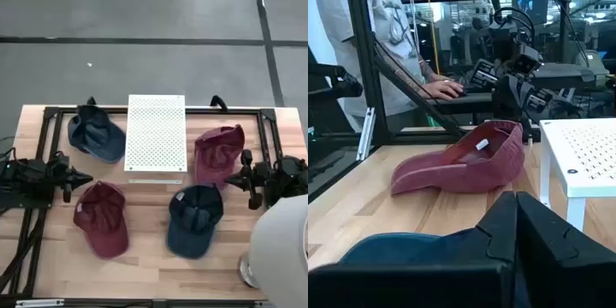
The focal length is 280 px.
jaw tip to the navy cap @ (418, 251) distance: 248 millimeters
